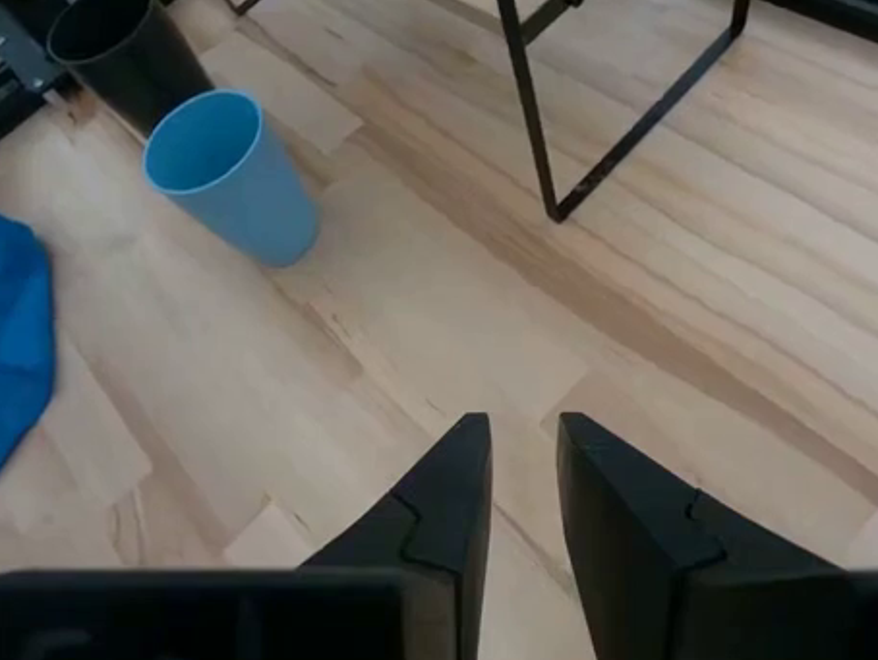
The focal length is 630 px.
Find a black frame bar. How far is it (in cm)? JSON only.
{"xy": [523, 31], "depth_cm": 28.7}
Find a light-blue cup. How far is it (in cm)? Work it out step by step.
Position in the image: (248, 182)
Endpoints: (205, 223), (274, 132)
Apparent size = √((274 - 205)² + (223 - 132)²) = 114 px
True size ≈ 7.0 cm
Distance from the camera = focal length × true size / apparent size = 630 × 7.0 / 114 = 38.7 cm
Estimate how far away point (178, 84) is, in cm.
43.2
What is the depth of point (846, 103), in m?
0.406
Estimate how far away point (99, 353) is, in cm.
45.6
